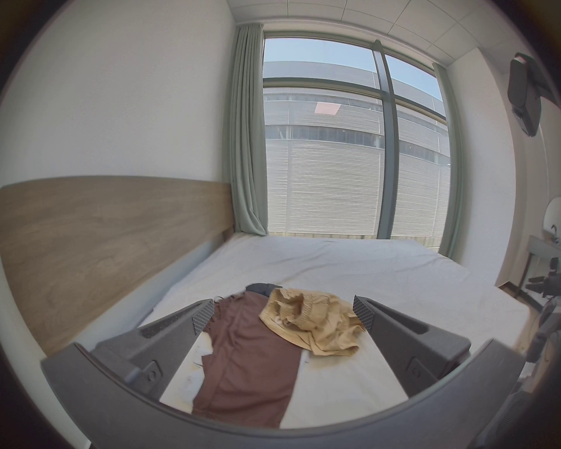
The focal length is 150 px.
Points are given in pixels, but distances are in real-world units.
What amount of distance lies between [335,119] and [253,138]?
2.908 feet

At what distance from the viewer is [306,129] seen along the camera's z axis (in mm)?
1366

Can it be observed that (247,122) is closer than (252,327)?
No

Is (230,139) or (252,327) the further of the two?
(230,139)

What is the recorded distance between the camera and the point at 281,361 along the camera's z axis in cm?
29.7

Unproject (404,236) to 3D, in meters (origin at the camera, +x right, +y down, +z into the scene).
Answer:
(1.437, 0.136, 1.455)

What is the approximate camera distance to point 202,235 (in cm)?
88.1

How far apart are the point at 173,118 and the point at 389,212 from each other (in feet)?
6.36

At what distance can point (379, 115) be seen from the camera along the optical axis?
4.258ft

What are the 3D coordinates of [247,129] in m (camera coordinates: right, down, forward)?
(-0.287, -0.844, 1.192)

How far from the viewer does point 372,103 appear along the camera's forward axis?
4.173ft

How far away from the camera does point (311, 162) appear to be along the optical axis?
1433 mm

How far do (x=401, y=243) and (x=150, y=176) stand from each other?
195.0cm

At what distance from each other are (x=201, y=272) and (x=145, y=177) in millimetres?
508

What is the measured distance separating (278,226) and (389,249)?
106.9 cm

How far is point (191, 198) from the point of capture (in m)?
0.76

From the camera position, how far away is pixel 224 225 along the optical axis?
1210 millimetres

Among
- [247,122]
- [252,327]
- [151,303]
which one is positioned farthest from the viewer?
[247,122]

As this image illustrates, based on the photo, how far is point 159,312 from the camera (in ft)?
1.32

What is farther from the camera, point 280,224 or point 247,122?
point 280,224

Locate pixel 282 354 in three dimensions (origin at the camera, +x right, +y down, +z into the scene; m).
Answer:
(0.006, 0.332, 0.317)

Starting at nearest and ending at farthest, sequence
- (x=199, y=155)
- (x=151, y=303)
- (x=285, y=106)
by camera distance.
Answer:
(x=151, y=303) → (x=199, y=155) → (x=285, y=106)

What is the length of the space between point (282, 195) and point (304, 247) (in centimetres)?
60.2
